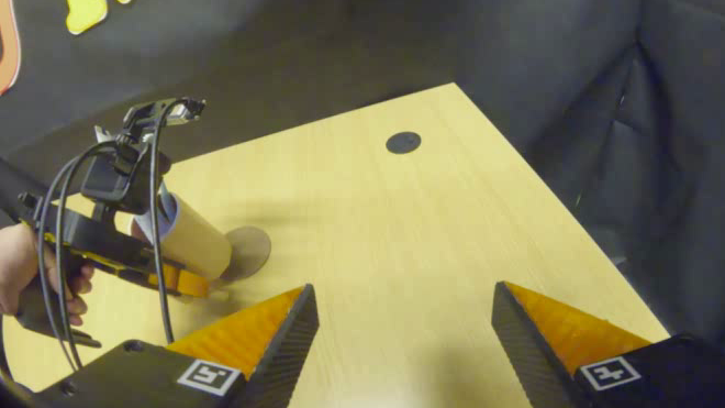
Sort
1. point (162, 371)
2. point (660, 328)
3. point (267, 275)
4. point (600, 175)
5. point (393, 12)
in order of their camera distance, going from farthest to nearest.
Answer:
point (600, 175) > point (393, 12) > point (267, 275) > point (660, 328) > point (162, 371)

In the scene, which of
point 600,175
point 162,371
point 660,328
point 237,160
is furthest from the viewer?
point 600,175

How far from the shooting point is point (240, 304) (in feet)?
1.306

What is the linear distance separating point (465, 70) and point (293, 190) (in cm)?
38.3

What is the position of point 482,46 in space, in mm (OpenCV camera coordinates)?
(209, -311, 555)

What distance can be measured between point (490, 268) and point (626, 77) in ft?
2.160

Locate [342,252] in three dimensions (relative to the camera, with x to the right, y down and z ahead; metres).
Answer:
(-0.024, 0.065, 0.425)

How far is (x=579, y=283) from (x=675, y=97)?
21.93 inches

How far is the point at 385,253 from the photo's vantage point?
41.0cm

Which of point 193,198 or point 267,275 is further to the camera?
point 193,198

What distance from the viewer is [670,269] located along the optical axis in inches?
26.51

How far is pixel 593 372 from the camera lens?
69 millimetres

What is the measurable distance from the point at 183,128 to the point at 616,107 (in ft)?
3.115

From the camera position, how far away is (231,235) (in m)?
0.483

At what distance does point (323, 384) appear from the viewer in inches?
12.11

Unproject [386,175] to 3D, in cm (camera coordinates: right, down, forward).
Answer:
(3.3, -4.6, 50.5)

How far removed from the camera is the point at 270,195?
0.530m

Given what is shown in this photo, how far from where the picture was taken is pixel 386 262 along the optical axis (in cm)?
40.1

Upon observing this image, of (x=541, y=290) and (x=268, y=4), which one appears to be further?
(x=268, y=4)

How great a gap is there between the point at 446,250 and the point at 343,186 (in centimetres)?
18.8

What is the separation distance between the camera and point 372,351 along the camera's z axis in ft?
1.069

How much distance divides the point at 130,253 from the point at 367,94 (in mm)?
486

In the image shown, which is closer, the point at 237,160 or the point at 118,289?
the point at 118,289
